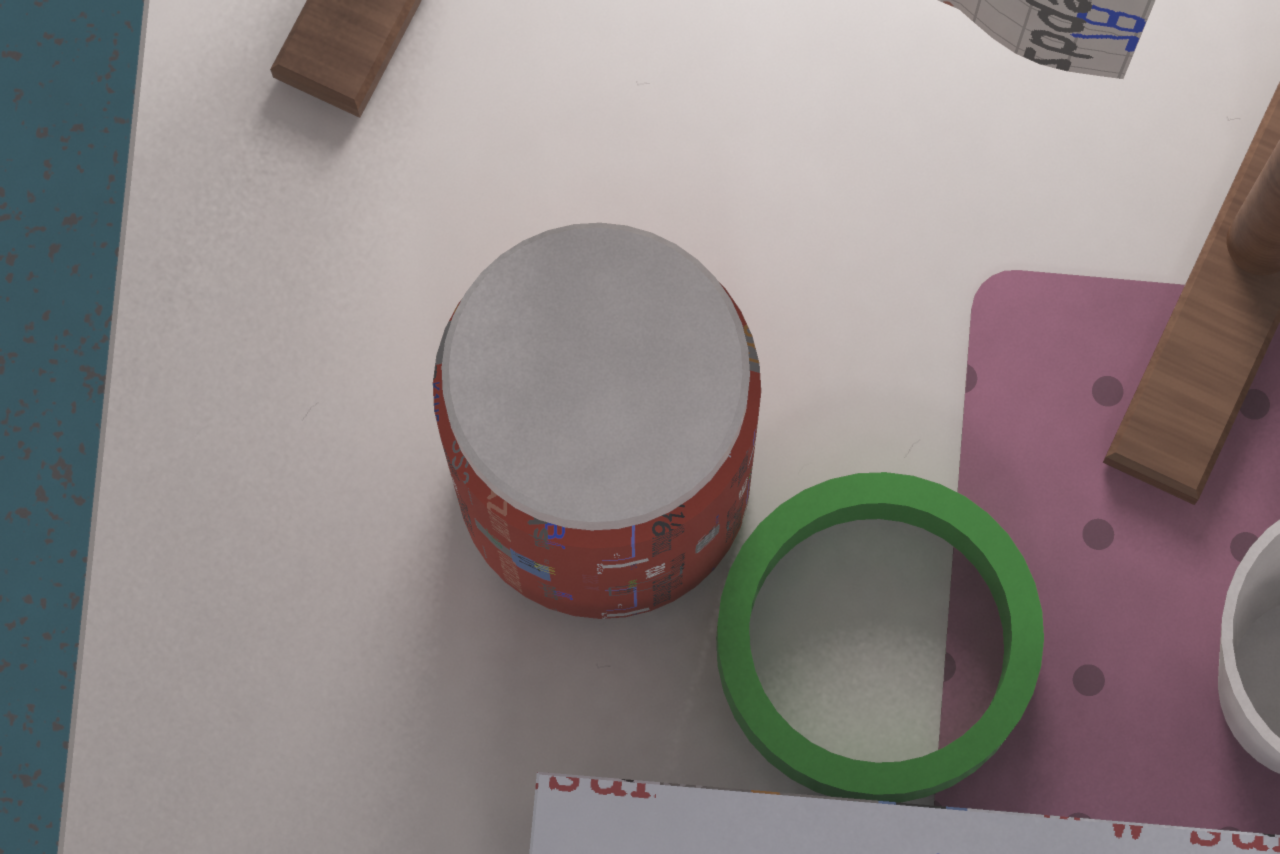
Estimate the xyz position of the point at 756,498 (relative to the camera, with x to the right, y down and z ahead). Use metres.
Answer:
(0.035, 0.021, 1.041)

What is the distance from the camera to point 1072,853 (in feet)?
3.081

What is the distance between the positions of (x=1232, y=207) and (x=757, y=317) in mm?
146

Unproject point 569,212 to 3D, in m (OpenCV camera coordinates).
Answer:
(-0.022, -0.065, 1.061)

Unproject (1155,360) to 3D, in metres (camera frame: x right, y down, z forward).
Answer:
(0.154, -0.020, 1.036)

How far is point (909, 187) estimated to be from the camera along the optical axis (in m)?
1.062

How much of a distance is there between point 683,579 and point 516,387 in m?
0.118

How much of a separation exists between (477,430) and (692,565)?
0.357 ft

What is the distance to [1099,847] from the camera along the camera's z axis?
3.082 ft

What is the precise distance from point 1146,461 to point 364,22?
271 millimetres

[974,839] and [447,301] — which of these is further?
[447,301]

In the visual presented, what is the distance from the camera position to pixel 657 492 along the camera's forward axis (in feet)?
2.960

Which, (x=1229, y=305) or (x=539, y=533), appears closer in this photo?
(x=539, y=533)

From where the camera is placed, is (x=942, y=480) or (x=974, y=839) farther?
(x=942, y=480)

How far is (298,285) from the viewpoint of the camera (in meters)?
1.057

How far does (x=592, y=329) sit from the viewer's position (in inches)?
35.91

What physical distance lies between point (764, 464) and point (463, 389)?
0.160 m

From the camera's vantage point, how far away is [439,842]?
1.019 meters

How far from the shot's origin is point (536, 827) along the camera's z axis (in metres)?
0.942

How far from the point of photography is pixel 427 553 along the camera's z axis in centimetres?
103.8

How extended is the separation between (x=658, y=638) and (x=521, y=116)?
0.168 metres
